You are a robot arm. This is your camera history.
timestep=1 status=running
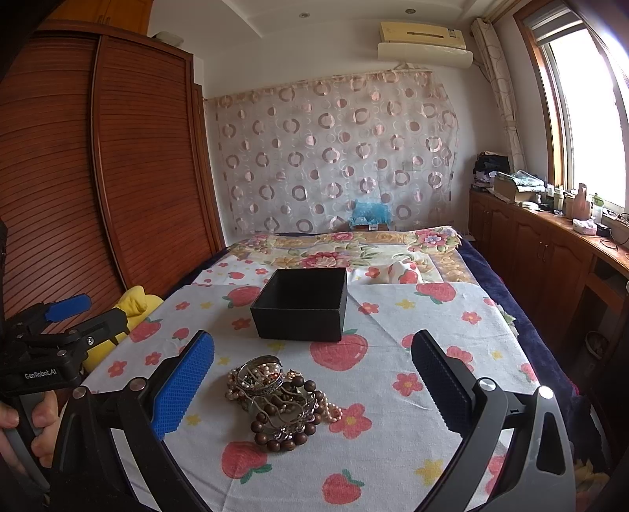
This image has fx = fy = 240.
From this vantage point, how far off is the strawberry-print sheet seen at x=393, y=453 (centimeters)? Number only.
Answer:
17
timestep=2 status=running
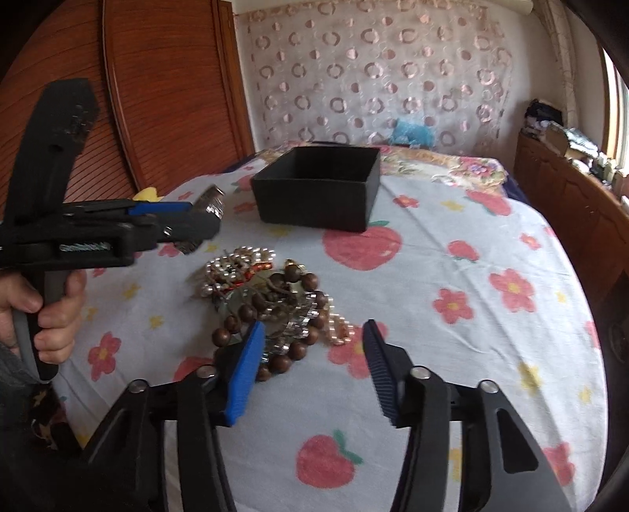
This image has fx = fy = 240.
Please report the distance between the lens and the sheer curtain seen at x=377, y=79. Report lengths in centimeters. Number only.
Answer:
146
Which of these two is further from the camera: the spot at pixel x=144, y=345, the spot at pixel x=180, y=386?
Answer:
spot at pixel x=144, y=345
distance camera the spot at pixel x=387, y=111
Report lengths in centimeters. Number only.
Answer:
164
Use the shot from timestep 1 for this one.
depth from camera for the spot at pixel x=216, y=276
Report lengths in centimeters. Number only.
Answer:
108
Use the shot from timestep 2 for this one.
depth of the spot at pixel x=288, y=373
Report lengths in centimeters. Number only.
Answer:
14
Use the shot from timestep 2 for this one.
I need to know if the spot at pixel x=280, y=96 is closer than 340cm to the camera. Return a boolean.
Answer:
true
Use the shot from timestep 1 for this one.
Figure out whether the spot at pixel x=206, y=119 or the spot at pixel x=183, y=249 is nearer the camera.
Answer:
spot at pixel x=183, y=249
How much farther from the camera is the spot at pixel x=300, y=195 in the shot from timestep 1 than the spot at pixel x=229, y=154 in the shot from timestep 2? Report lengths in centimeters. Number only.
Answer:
94
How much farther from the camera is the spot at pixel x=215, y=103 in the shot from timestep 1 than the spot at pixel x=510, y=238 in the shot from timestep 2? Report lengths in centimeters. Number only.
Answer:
166
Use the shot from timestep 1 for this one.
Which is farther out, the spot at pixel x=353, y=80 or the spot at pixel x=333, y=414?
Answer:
spot at pixel x=353, y=80
